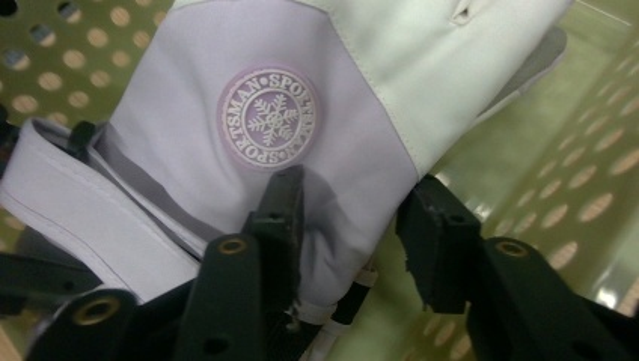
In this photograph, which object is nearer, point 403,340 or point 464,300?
point 464,300

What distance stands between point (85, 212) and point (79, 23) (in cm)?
10.9

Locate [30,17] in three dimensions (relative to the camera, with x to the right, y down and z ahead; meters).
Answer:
(-0.118, -0.068, 0.134)

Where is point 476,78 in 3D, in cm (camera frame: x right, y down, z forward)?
(4.1, -2.7, 8.4)

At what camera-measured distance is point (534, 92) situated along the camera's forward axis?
0.153m

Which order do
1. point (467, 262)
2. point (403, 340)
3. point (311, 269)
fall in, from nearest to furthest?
1. point (467, 262)
2. point (311, 269)
3. point (403, 340)

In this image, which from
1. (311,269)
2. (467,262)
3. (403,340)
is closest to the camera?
(467,262)

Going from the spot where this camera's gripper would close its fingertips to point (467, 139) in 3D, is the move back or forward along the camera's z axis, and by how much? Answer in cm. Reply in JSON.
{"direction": "forward", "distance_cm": 3.8}

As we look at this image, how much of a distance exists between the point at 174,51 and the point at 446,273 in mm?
88

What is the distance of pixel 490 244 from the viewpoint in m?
0.069

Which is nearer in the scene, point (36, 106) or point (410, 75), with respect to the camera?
point (410, 75)

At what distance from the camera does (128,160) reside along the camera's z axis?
0.310ft

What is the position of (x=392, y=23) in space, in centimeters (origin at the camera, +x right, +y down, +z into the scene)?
(1.9, -4.0, 8.3)

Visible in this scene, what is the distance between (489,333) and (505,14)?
0.075 m

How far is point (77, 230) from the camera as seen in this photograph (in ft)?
0.289

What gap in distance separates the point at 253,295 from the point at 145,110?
65 mm

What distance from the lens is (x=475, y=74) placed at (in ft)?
0.275

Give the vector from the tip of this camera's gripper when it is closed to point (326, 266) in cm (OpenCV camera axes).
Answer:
(-0.7, 1.7, -1.7)

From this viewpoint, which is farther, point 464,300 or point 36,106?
point 36,106

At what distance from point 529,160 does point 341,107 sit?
0.345 ft

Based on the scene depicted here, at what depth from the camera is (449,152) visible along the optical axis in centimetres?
15.0

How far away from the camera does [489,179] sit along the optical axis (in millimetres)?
144

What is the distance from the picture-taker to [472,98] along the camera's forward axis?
0.280 feet

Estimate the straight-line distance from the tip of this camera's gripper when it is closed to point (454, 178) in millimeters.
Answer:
63

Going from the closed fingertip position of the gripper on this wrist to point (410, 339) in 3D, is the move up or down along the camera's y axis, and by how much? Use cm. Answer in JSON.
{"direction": "down", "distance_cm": 5.5}

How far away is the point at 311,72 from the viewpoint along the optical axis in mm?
85
